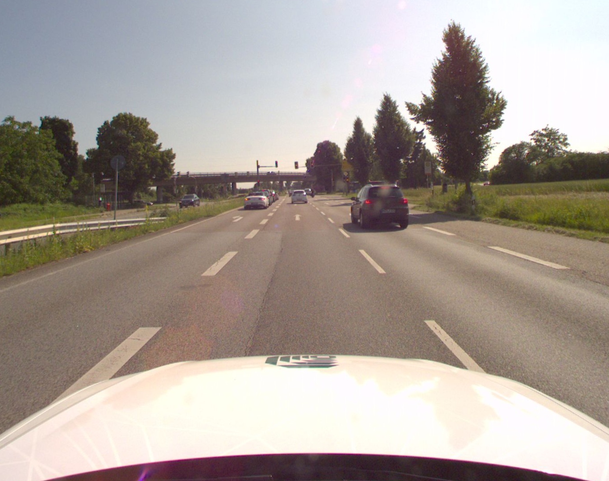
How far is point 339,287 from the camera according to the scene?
6786mm

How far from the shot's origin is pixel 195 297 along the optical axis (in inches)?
251

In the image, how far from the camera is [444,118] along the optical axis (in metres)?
26.7

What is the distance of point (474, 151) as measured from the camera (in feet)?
85.5

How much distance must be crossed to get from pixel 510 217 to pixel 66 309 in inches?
799

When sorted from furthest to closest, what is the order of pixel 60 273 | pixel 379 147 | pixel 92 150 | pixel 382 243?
pixel 92 150 > pixel 379 147 > pixel 382 243 > pixel 60 273

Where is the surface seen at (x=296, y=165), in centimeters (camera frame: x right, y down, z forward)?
(-148, -1366, 7823)

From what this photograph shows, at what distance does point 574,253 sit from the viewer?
32.4ft

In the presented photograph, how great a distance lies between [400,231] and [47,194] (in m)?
43.7

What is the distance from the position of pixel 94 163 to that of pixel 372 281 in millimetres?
62775

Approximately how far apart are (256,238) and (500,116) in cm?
1796

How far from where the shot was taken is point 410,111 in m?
27.3

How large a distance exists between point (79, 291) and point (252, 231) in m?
9.66

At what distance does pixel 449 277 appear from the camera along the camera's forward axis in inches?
299

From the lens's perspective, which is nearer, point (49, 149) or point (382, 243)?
point (382, 243)

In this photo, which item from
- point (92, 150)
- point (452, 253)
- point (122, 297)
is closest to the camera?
point (122, 297)

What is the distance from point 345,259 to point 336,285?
2.38 metres

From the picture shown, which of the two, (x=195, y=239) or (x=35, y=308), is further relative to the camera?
(x=195, y=239)

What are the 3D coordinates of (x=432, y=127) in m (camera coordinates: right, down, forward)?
(8.52, -7.46, 28.45)

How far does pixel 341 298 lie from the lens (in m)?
6.21

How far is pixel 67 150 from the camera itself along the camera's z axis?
184 ft

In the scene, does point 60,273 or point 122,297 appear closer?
point 122,297

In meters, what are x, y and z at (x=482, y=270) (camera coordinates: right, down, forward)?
(3.25, 0.52, 8.08)
